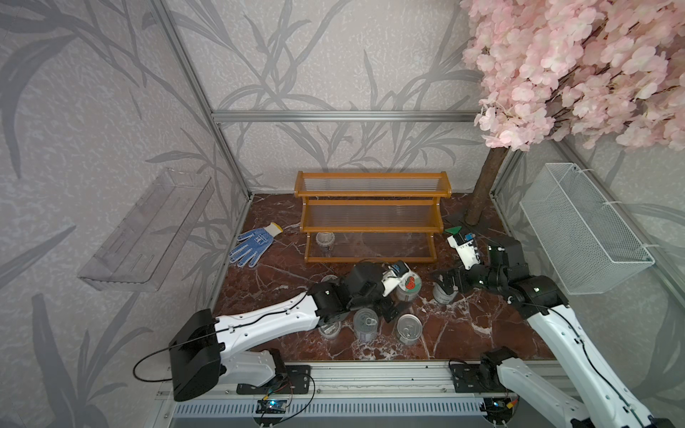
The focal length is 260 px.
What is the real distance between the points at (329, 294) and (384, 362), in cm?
36.9
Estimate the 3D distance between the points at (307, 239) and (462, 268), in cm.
58.7
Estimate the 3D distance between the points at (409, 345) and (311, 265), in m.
0.436
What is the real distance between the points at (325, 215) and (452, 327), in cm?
64.8
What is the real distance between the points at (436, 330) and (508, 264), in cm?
41.0
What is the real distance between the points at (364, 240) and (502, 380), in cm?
61.8
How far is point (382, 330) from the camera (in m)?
0.843
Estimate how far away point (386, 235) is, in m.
1.081
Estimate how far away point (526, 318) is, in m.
0.500
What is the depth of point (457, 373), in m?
0.756
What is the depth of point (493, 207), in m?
1.196
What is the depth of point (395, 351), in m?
0.803
